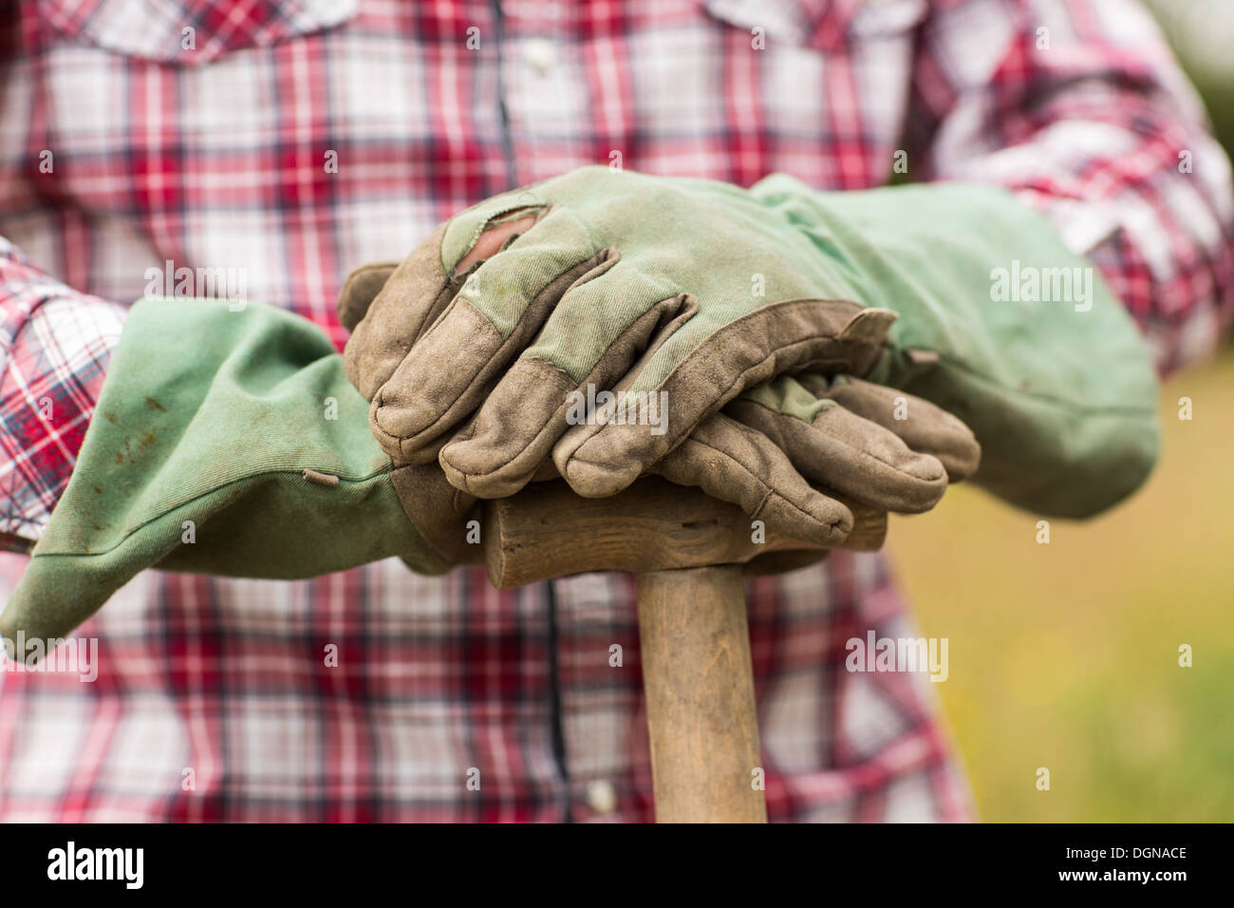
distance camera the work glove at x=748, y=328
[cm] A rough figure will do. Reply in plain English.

The work glove at x=748, y=328 sits about 60 centimetres away.

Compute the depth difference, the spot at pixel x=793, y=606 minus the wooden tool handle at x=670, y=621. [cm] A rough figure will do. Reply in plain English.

Estimated 20 centimetres.

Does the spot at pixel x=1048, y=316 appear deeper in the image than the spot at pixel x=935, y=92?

No.

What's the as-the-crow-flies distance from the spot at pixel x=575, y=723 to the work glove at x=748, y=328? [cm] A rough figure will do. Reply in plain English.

Just about 24 centimetres.

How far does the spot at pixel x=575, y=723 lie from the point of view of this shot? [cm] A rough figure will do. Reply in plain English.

78 centimetres.

